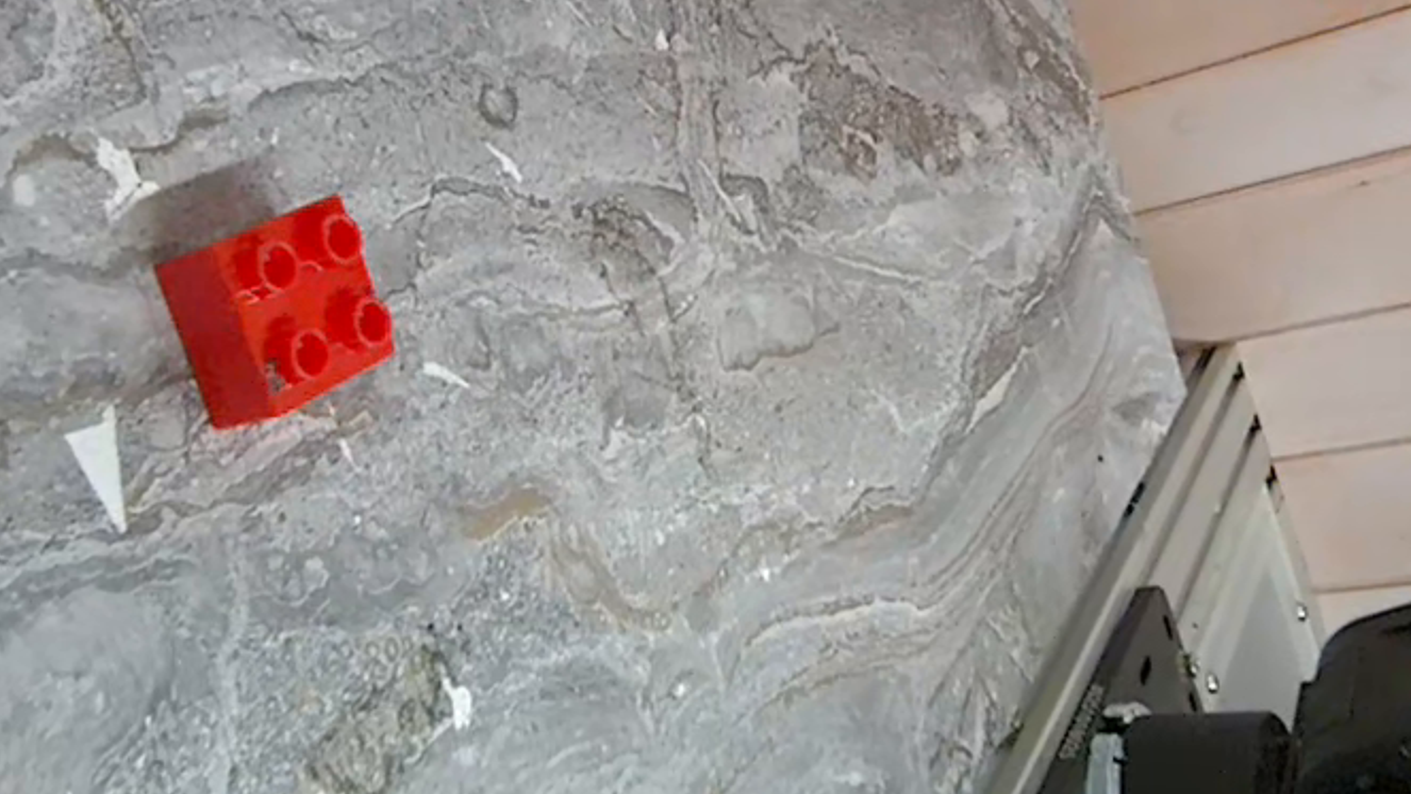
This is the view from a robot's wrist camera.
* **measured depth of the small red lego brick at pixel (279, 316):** 26.0 centimetres
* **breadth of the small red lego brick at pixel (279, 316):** 3.4 centimetres
